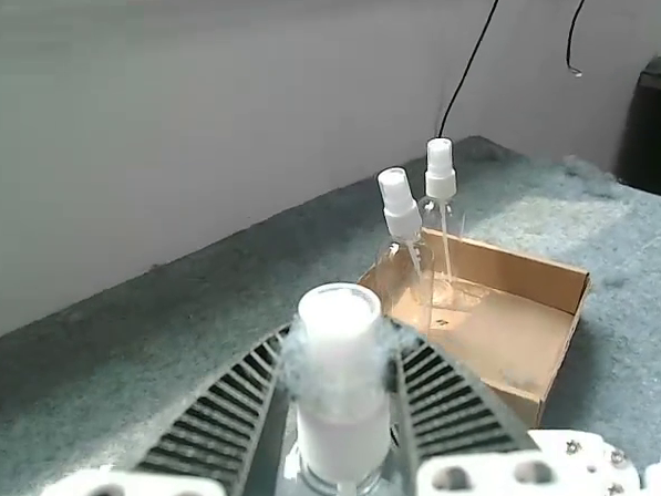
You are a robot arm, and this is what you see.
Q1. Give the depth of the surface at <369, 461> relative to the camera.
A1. 5.1 inches.

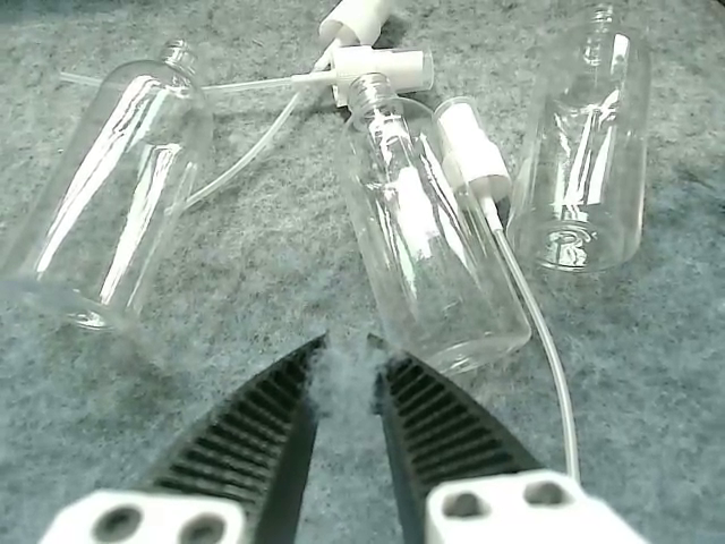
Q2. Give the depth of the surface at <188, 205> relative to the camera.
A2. 7.9 inches.

